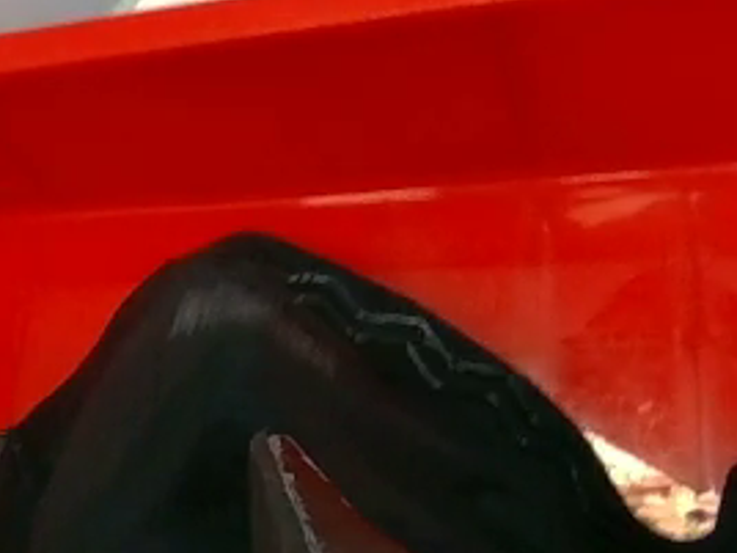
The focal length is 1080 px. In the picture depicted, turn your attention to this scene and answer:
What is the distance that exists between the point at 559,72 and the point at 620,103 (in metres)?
0.020

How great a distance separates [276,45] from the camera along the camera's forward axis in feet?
0.816

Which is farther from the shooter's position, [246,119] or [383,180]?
[383,180]

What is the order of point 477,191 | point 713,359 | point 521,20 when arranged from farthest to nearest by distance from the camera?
point 477,191 > point 713,359 > point 521,20

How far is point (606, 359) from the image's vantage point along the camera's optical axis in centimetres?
27.6

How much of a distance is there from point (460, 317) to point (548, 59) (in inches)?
2.90

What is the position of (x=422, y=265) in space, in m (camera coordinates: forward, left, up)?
(0.297, -0.014, 0.003)

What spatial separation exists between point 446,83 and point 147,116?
0.079 meters

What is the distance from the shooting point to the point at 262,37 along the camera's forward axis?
0.247 metres

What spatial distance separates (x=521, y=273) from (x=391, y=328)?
0.048m

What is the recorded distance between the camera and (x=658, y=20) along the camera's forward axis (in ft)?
0.770

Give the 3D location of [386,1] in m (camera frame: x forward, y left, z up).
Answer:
(0.240, -0.003, 0.061)

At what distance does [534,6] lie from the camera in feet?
0.762

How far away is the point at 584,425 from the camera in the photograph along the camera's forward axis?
0.271 metres

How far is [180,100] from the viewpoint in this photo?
0.272m

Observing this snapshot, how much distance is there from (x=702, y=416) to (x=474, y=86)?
0.094 meters

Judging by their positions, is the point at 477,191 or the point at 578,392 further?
the point at 477,191

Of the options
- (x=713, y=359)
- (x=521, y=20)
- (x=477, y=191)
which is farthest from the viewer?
(x=477, y=191)

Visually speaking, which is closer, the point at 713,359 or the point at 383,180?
the point at 713,359

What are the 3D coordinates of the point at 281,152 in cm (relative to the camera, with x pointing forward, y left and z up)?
(29.2, 2.4, 3.4)

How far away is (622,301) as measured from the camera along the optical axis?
280 mm

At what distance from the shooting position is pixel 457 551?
230 millimetres

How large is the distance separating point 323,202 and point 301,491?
7.59 inches
